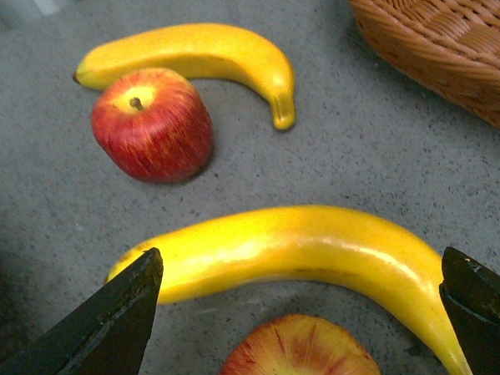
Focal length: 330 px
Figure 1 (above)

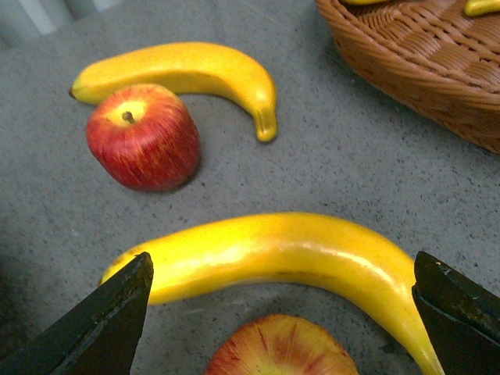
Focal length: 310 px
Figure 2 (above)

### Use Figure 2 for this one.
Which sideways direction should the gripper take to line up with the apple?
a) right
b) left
b) left

